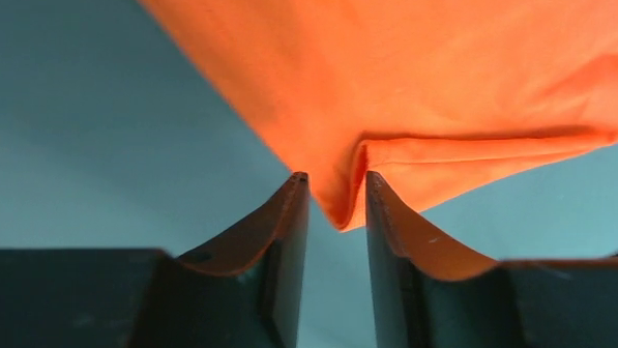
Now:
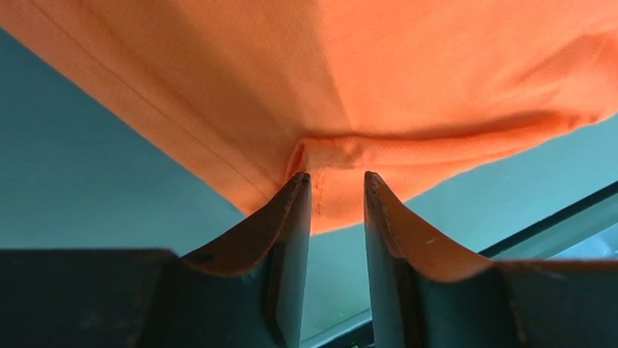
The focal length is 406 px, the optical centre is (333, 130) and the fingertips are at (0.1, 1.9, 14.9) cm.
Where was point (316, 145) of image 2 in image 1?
[375, 144]
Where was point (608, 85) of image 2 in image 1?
out of view
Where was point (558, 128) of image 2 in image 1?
[596, 140]
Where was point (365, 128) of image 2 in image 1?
[414, 131]
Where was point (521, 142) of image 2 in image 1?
[559, 150]
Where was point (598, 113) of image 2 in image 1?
out of view
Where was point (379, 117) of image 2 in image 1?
[424, 122]
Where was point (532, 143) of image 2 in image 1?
[571, 151]
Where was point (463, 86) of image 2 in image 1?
[494, 98]
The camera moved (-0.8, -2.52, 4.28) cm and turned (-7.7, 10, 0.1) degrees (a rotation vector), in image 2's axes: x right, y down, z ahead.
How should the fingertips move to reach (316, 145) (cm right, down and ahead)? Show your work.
Same point in image 1: (375, 144)
Lens distortion: small
With the camera's turn undone = (375, 144) rotated by (7.7, -10, -0.1) degrees = (304, 89)
Parallax in y = 89 - 145 = -56 px
Pixels from centre = 89 - 130 = -41 px
Depth = (focal length × move down - pixels from centre × move ahead) / parallax = (406 × (-2.52) - (-41) × 4.28) / (-56) = (-1023.12 - (-175.48)) / (-56) = -847.64 / (-56) = 15.1 cm
Right of the camera = (x - centre x) × depth / focal length = (316 - 333) × 15.1 / 406 = -0.6 cm
Down from the camera = (y - centre y) × depth / focal length = (145 - 130) × 15.1 / 406 = 0.6 cm
Offset = (right, down, depth) - fingertips = (-0.6, 0.6, 15.1) - (0.1, 1.9, 14.9) = (-0.7, -1.3, 0.2) cm
Would the fingertips close on that exact spot? maybe
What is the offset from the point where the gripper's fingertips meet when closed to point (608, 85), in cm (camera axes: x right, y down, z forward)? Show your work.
Same point in image 1: out of view, so can't triangulate
Depth by eye ≈ 19.1 cm
Right of the camera ≈ 13.1 cm
Down from the camera ≈ -2.1 cm
Offset = (right, down, depth) - fingertips = (13.1, -2.1, 19.1) - (0.1, 1.9, 14.9) = (13.0, -4.0, 4.2) cm
Would the fingertips close on that exact spot? no
